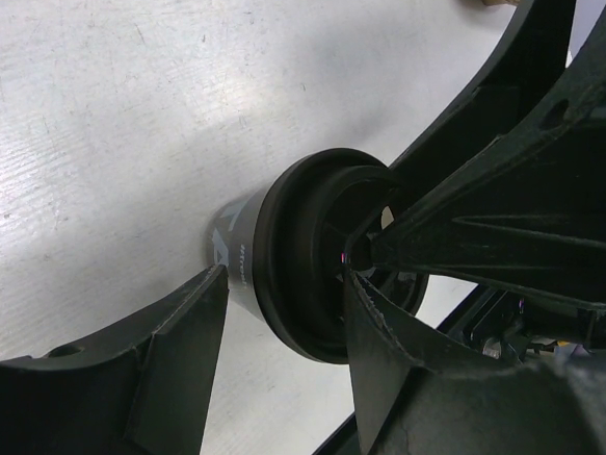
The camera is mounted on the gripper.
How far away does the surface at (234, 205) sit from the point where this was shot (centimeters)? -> About 21.9 cm.
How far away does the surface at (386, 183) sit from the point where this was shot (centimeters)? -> About 16.9 cm.
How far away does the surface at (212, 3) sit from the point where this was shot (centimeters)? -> About 24.0 cm.
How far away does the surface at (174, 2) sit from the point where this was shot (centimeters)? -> About 22.7 cm.
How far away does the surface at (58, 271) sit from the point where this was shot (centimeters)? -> About 19.3 cm.
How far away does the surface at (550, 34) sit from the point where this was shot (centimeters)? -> About 15.5 cm.
